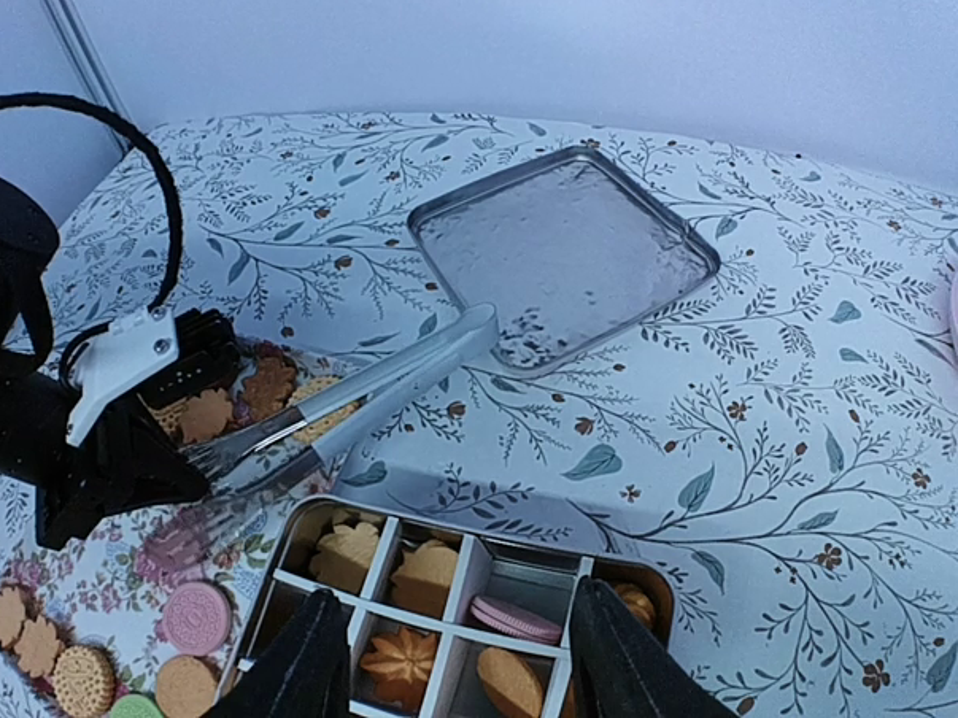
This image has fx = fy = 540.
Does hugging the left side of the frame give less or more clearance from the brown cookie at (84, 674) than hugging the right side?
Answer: less
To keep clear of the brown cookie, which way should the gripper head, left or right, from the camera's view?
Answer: right
